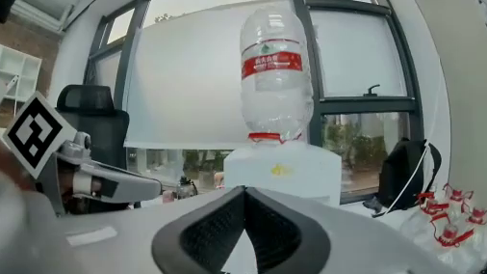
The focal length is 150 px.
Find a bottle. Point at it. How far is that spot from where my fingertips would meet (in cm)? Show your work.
Where the fingertips would meet: pixel (236, 187), depth ≈ 10.7 cm
Bottle: pixel (276, 83), depth ≈ 38.5 cm
Ahead = object depth - fingertip depth = 38.5 - 10.7 = 27.8 cm
Right of the fingertips ≈ 9.1 cm
Down from the fingertips ≈ -14.9 cm
Total distance = √(ahead² + right² + down²) = √(27.8² + 9.1² + (-14.9)²) = 32.8 cm
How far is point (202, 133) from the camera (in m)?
1.028
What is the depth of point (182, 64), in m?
1.092
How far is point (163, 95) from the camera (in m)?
1.109
